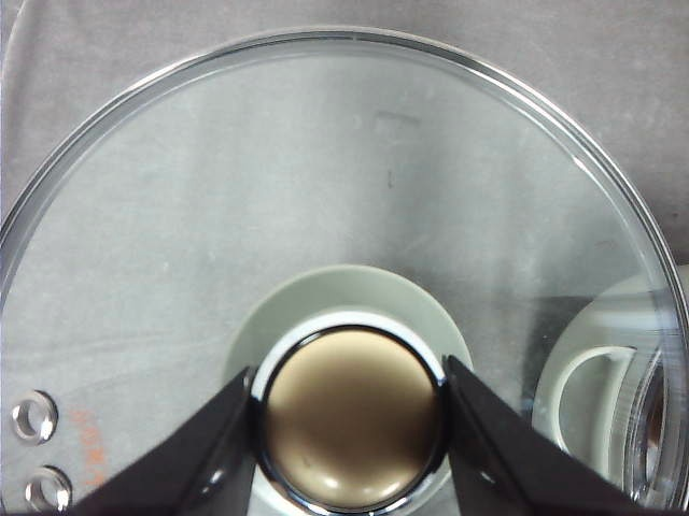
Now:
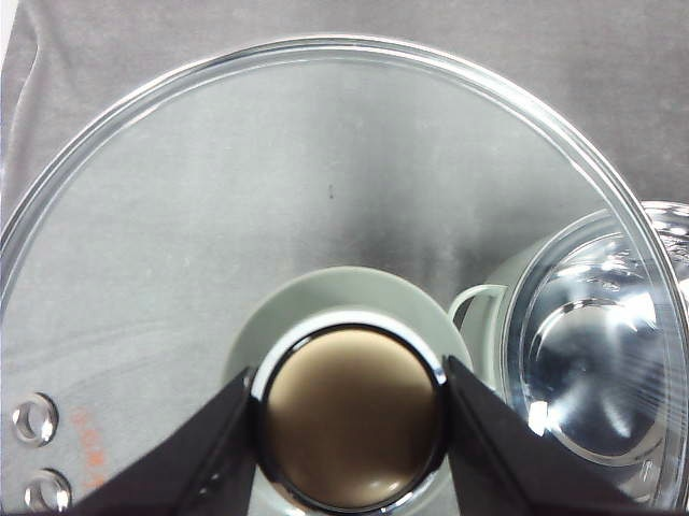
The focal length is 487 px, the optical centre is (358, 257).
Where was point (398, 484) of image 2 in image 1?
moved
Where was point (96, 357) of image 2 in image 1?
[101, 365]
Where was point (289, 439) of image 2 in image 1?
moved
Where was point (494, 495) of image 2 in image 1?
on the gripper
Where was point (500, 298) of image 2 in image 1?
[624, 371]
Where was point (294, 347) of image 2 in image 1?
moved
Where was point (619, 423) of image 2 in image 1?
out of view
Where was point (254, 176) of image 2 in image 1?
[296, 154]
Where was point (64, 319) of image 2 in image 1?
[63, 317]
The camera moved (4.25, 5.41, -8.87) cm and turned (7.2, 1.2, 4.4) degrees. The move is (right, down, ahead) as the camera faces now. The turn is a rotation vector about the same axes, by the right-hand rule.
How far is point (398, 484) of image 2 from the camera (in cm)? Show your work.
Same point in image 1: it moved, so can't triangulate
Estimated depth ≈ 9.5 cm
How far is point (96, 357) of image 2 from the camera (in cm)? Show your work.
Same point in image 1: (101, 365)
Lens distortion: small
Without the rotation = (101, 365) rotated by (-7.2, -1.2, -4.4) degrees = (89, 454)
Shift in y = 454 − 357 = 97 px
Pixels from centre = 454 − 257 = 197 px
Depth = (focal length × move down − pixels from centre × move ahead) / shift = (487 × 5.41 − 197 × (-8.87)) / 97 = (2634.67 − (-1747.39)) / 97 = 4382.06 / 97 = 45.2 cm
